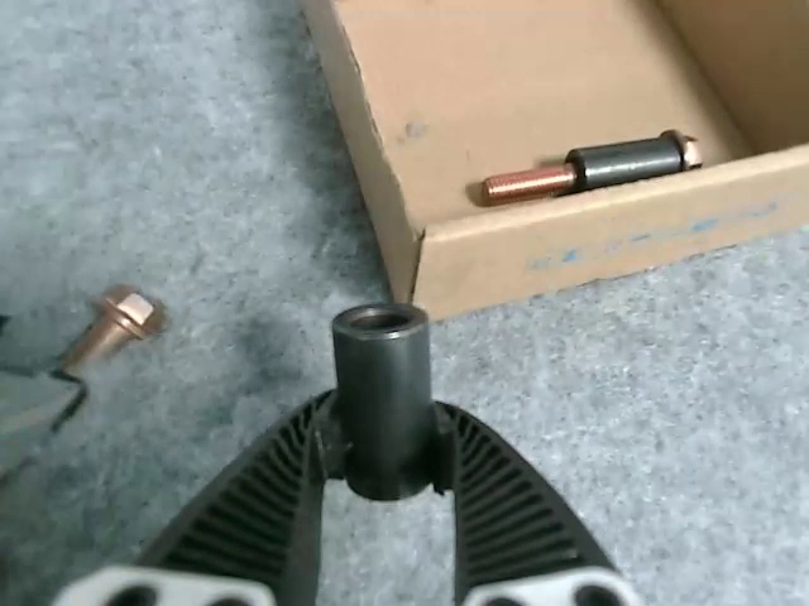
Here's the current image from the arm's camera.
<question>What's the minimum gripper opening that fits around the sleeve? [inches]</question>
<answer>Roughly 0.7 inches</answer>
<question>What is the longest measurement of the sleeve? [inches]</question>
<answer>Roughly 1.5 inches</answer>
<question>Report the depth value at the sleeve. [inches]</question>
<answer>Roughly 4.2 inches</answer>
